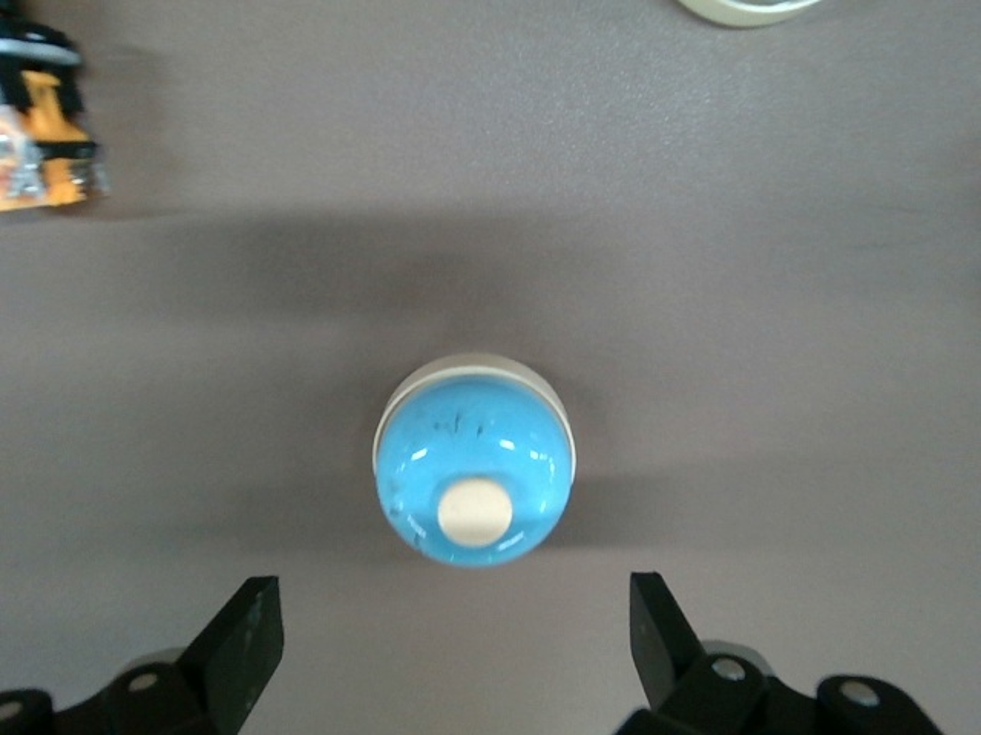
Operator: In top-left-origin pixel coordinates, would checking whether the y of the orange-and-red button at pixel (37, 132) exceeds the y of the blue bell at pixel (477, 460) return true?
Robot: No
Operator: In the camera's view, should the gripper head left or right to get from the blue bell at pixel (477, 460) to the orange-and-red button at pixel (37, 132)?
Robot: Left
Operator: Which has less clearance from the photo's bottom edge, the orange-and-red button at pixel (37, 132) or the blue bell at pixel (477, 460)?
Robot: The blue bell
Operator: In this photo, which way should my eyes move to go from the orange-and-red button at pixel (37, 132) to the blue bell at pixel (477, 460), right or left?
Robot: Right
